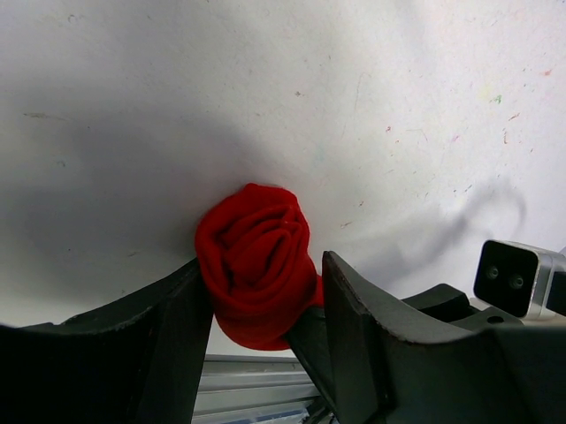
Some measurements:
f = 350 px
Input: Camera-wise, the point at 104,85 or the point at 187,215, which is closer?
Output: the point at 104,85
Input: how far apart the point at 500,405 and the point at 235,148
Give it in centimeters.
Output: 10.9 centimeters
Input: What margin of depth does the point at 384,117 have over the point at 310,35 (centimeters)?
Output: 4.2 centimeters
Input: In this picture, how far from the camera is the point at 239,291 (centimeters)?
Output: 13.0 centimeters
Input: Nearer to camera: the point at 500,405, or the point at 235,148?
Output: the point at 500,405
